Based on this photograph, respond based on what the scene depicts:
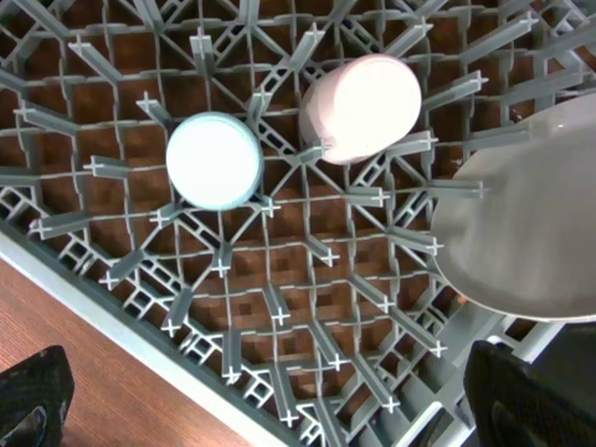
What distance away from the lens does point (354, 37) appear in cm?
34.5

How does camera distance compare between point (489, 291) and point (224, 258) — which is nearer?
point (489, 291)

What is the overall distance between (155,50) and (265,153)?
0.397 feet

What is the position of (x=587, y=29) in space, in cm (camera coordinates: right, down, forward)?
(21.9, -14.8, 31.9)

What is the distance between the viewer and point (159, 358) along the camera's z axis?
32.8cm

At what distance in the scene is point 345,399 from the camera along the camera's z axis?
0.382 meters

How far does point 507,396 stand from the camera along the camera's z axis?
0.271 feet

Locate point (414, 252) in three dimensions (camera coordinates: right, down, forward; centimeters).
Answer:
(10.4, 2.6, 37.1)

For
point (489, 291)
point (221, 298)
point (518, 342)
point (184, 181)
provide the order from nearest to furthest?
1. point (184, 181)
2. point (489, 291)
3. point (518, 342)
4. point (221, 298)

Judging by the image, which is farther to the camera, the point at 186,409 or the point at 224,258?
the point at 186,409

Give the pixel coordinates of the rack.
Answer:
(60, 212)

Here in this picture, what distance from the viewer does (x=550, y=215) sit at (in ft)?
0.986

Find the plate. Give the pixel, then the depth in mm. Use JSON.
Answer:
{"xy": [556, 212], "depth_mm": 297}

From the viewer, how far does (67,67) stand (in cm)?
31.2

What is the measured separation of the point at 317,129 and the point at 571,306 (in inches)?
7.50

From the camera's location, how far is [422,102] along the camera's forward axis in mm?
351

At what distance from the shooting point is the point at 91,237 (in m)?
0.331

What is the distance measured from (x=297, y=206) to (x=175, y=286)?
0.127m

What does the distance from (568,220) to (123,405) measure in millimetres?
389
